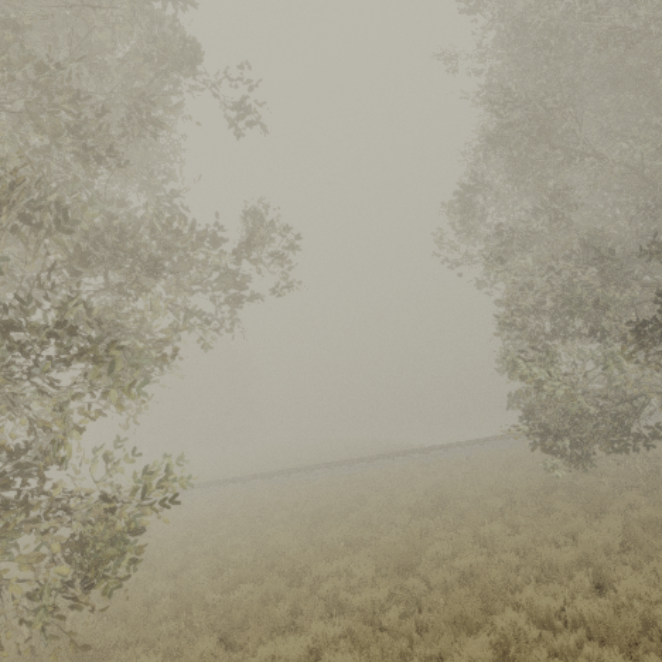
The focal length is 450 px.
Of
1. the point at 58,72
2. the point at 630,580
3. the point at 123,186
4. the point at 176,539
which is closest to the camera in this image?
the point at 58,72

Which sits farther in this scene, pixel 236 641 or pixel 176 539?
pixel 176 539

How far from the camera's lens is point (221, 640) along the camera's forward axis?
9351 mm

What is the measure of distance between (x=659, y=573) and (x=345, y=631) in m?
5.57

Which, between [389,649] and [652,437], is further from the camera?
[652,437]

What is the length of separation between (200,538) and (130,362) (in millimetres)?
11282

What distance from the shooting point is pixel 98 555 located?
700 cm

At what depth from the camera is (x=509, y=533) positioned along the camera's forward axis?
11.4m

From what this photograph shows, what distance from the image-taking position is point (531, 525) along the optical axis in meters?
11.7

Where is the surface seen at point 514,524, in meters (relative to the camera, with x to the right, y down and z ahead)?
(5.04, 5.20, 12.35)

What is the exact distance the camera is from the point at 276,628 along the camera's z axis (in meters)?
8.50

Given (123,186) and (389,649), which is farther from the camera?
(123,186)

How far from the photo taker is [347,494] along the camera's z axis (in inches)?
766

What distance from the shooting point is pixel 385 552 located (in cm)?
1112

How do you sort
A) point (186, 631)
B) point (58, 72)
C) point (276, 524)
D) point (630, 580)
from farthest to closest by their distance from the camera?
point (276, 524) > point (186, 631) > point (630, 580) > point (58, 72)

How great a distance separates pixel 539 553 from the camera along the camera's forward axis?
9.39m

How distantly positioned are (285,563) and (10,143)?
10.4 m
